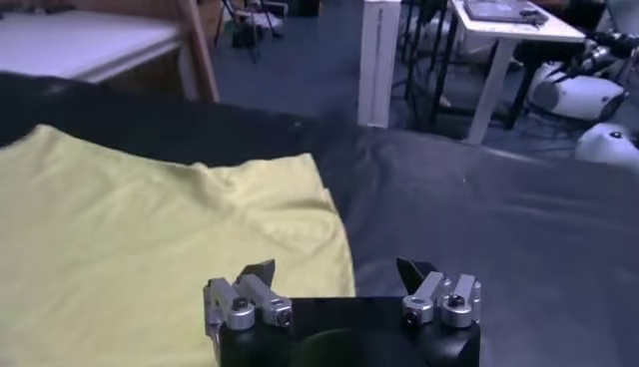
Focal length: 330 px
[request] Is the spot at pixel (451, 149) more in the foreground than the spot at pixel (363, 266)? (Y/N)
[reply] N.
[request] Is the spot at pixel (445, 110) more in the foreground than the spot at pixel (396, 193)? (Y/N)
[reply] N.
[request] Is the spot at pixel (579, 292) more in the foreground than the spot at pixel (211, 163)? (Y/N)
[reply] Y.
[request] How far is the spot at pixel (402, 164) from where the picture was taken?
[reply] 48.7 centimetres.
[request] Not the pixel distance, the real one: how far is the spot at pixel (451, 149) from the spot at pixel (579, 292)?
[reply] 26.2 centimetres.
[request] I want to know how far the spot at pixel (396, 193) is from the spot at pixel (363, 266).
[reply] 13.1 centimetres.
